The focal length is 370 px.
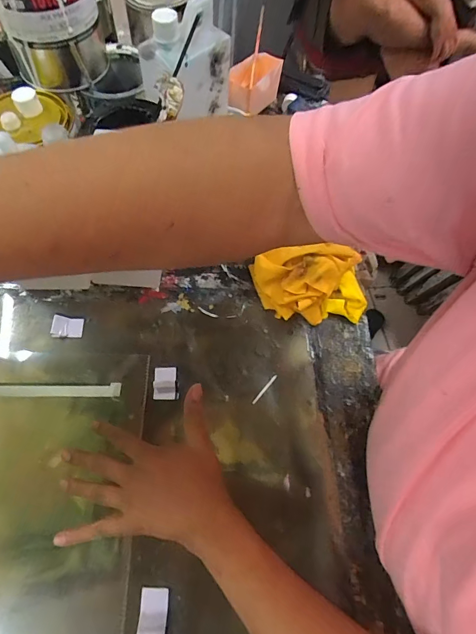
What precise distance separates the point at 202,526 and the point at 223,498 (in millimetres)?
32

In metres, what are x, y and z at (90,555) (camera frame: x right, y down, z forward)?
(-0.159, 0.255, 0.382)

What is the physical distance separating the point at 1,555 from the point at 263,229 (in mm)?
463

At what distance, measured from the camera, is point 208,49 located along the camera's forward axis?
15.99 inches

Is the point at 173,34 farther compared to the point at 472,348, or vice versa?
the point at 173,34

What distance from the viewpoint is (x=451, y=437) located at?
0.274 meters

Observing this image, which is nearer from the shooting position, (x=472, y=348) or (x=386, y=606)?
(x=472, y=348)

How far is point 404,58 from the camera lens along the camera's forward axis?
54.35 inches

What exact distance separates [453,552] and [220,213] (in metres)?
0.273

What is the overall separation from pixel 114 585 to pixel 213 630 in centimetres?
10.7

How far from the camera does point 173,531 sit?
0.349 meters

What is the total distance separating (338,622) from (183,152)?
0.380 meters

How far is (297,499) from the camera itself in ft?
1.851

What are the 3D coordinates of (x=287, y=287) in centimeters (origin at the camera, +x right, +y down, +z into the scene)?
(6.3, -3.8, 48.8)

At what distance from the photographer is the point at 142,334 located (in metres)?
0.479

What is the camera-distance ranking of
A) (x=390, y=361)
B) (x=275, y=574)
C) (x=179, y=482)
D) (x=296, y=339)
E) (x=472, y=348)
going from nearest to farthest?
(x=472, y=348) < (x=275, y=574) < (x=179, y=482) < (x=296, y=339) < (x=390, y=361)

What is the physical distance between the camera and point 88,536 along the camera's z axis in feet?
1.140

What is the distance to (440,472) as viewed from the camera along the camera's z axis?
28.3cm

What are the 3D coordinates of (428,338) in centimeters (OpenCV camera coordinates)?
(14.7, 1.7, 29.9)

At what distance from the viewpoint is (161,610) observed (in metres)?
0.353

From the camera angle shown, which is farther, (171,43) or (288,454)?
(288,454)

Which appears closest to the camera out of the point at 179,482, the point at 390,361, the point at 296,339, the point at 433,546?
the point at 433,546

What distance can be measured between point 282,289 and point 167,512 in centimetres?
29.3
